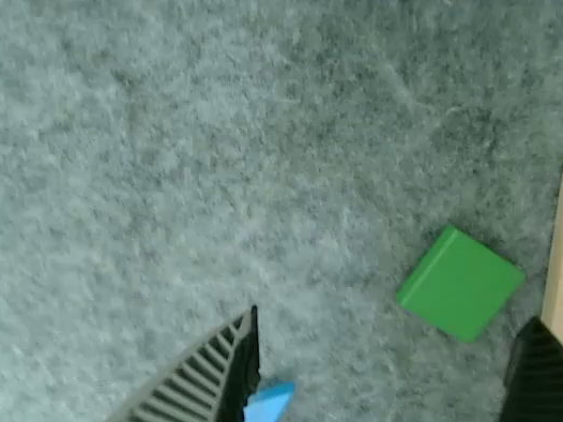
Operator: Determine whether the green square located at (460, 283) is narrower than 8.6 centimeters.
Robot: Yes
